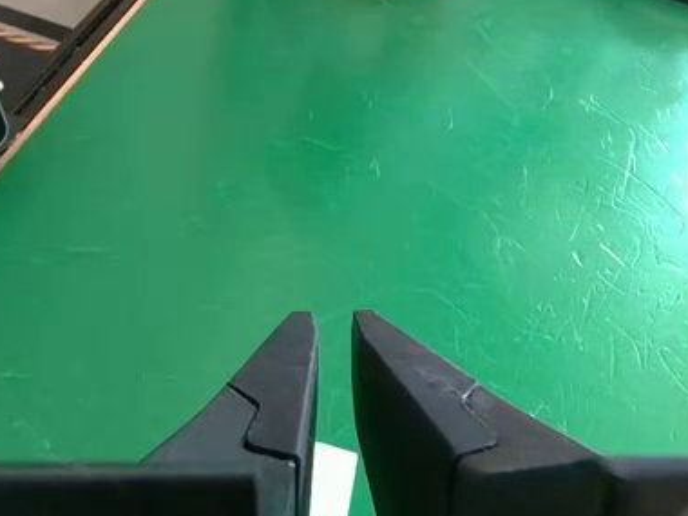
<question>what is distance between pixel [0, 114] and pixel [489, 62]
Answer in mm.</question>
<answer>323mm</answer>
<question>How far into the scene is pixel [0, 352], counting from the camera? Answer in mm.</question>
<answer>231mm</answer>
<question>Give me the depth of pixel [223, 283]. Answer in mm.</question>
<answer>275mm</answer>
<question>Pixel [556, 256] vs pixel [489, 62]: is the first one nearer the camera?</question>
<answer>yes</answer>
